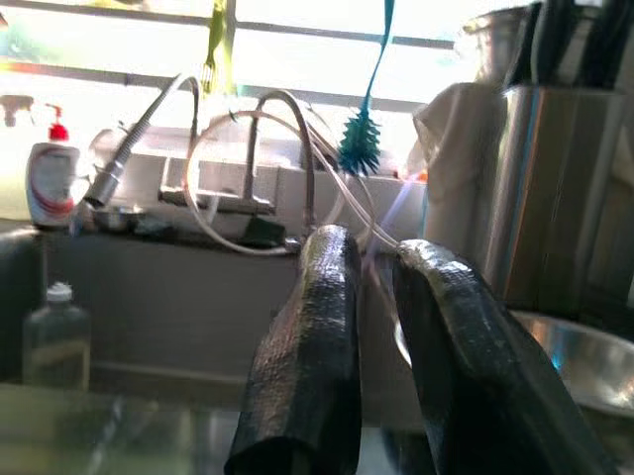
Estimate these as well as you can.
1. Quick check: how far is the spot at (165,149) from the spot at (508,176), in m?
0.524 m
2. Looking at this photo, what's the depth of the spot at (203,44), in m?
0.664 m
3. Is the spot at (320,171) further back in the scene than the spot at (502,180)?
Yep
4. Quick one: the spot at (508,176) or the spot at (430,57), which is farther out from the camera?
The spot at (430,57)
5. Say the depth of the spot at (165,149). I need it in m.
0.668 m
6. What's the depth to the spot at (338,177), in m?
0.599 m
